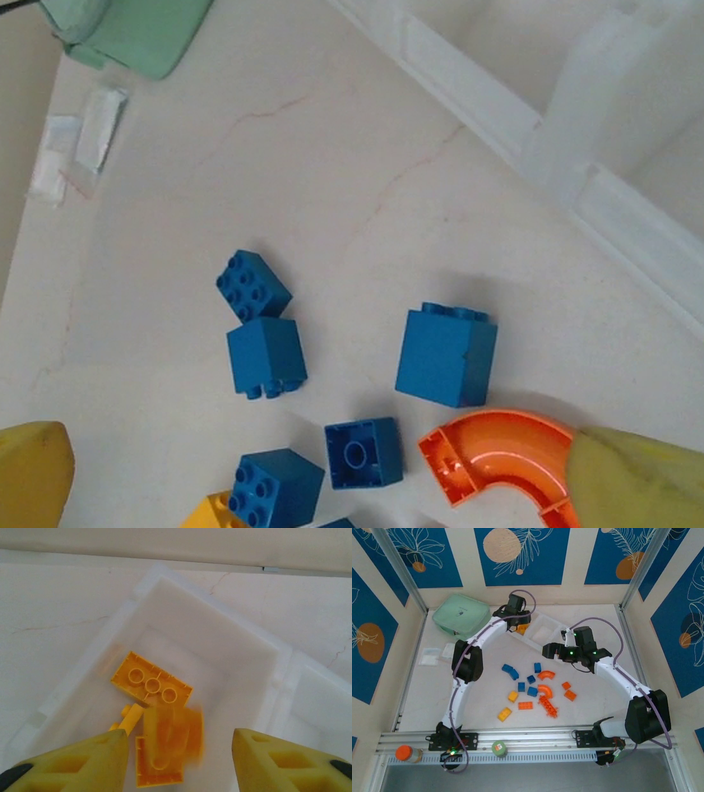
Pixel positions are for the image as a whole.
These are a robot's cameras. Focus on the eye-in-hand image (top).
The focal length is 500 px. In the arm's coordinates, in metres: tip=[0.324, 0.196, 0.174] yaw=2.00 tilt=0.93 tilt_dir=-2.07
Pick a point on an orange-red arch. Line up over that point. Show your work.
Orange-red arch: at (508, 454)
Where the gripper would land: (543, 414)
Offset right in the image ~ -0.016 m
Offset up in the image ~ -0.017 m
Image right, in the arm's axes = (cos(yaw), sin(yaw)) = (cos(2.00), sin(2.00)) = (-0.416, 0.909)
Image up, in the arm's axes = (-sin(yaw), cos(yaw)) = (-0.909, -0.416)
Move = offset right * image right + offset up * image up = -0.016 * (-0.416, 0.909) + (-0.017) * (-0.909, -0.416) = (0.022, -0.007) m
New position = tip + move = (0.324, 0.196) + (0.022, -0.007) = (0.346, 0.189) m
Length of the move = sqrt(0.022**2 + (-0.007)**2) = 0.023 m
Lined up before moving (within 0.02 m)? 0.023 >= 0.02, so no
